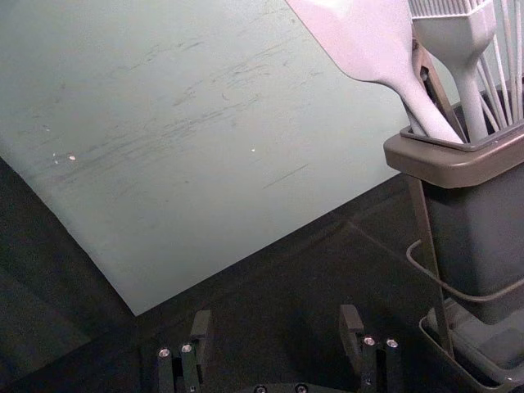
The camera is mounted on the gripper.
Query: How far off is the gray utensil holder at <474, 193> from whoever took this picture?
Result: 19 centimetres
